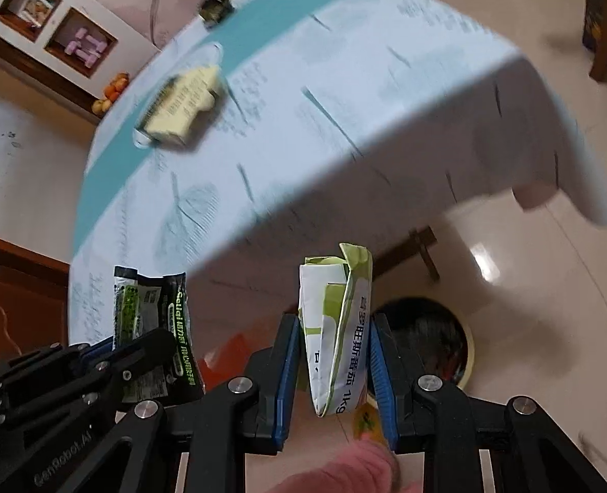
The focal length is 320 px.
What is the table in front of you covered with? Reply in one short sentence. It is covered with a pale tablecloth printed with leaves.
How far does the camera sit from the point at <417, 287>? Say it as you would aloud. Eighty-seven centimetres.
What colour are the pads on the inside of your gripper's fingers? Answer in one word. Blue
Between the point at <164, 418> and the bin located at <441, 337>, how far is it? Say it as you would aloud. Seventy centimetres.
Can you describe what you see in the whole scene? A black gripper with blue pads is holding a folded white and green package in a room with a shiny tiled floor. Beside it is a table draped with a pale, leaf-patterned cloth with a yellowish packet on top, and a second gripper on the left holds a black and green packet. A round dark container with a pale rim sits on the floor near the table, and someone's pink sleeve or trouser leg shows at the bottom.
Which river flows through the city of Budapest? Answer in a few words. The Danube
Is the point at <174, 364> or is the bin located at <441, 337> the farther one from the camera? The bin located at <441, 337>.
